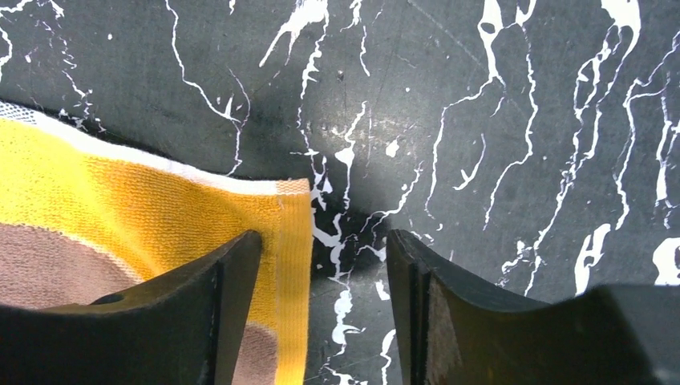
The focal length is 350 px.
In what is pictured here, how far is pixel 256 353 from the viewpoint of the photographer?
6.31 inches

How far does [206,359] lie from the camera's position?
8.8 cm

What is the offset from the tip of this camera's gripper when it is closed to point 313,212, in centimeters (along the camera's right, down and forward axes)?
(-0.4, -1.0, 0.5)

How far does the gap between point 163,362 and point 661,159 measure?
23.0 centimetres

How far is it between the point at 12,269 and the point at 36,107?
0.065 m

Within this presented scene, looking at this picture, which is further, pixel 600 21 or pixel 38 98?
pixel 600 21

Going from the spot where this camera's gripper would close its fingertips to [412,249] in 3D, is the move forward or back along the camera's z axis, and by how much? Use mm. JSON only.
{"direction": "back", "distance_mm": 35}

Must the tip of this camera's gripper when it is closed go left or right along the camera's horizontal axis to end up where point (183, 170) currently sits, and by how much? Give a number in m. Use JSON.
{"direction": "left", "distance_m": 0.056}

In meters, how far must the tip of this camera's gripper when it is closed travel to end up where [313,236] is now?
0.008

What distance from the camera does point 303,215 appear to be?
151mm

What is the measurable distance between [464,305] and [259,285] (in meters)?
0.109

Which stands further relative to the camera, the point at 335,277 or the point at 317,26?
the point at 335,277

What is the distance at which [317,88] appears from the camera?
0.143m

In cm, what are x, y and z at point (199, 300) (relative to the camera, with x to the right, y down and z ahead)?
(-3.4, 2.5, 8.4)

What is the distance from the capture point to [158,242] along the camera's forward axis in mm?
143

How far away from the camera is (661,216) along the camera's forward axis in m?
0.182

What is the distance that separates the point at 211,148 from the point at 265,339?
8.9cm

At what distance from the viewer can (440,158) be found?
0.157 m

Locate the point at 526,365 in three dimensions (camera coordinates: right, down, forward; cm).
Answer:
(2.6, 2.4, 4.8)

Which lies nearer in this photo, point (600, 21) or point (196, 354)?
point (196, 354)

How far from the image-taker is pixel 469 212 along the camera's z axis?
0.165 metres

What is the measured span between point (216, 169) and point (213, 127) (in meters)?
0.017

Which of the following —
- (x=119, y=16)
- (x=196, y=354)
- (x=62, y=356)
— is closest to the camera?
(x=62, y=356)

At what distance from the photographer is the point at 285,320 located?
16.0 centimetres

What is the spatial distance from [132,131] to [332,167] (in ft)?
0.266

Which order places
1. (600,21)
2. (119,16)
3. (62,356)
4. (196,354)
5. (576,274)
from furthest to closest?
(576,274) → (600,21) → (119,16) → (196,354) → (62,356)

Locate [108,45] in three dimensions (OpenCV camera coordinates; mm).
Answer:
(-87, -56, 129)
